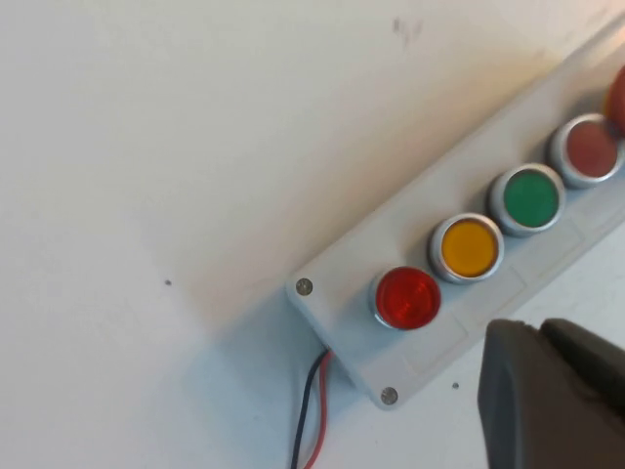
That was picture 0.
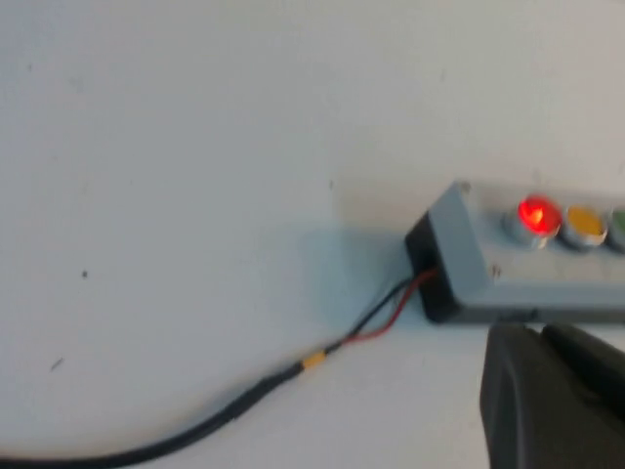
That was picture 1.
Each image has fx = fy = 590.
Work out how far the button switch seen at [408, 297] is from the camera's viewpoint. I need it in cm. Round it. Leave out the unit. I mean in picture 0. 24
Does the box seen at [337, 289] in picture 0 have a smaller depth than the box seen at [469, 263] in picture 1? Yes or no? yes
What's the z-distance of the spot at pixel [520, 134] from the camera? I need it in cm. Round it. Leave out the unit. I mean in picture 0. 27
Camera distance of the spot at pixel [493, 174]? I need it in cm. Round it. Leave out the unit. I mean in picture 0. 27
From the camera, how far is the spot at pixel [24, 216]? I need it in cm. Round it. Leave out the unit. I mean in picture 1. 33
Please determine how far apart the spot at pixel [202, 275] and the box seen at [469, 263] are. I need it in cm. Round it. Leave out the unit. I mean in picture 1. 15
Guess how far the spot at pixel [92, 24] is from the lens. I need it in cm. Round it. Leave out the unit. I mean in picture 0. 34
